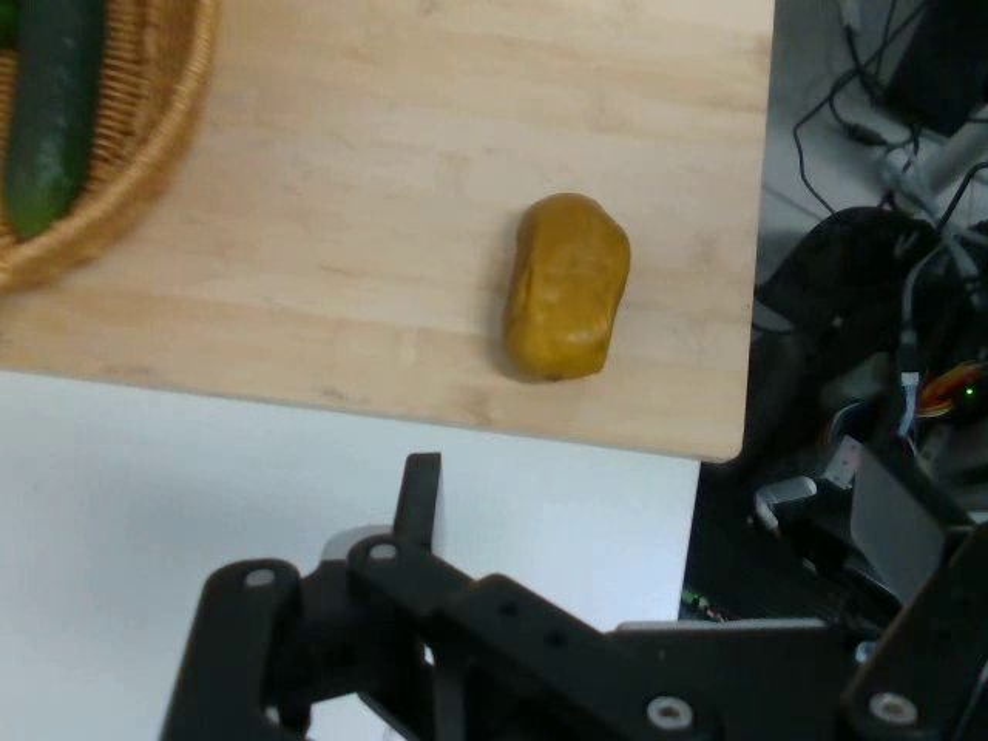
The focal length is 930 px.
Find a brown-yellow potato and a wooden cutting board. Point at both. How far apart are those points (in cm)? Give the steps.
Brown-yellow potato: pixel (575, 250), depth ≈ 43.7 cm
Wooden cutting board: pixel (320, 261), depth ≈ 47.4 cm
Offset across the image ≈ 12.6 cm
Depth offset = 47.4 − 43.7 = 3.7 cm
Total distance = √(offset across the image² + depth offset²) = √(12.6² + 3.7²) = 13.1 cm
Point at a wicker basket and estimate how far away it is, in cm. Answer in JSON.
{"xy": [159, 39], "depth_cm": 49.4}
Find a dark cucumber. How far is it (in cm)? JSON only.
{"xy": [59, 31], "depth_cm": 44.6}
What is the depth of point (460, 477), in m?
0.465
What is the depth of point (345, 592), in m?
0.136
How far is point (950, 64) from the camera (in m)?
1.210
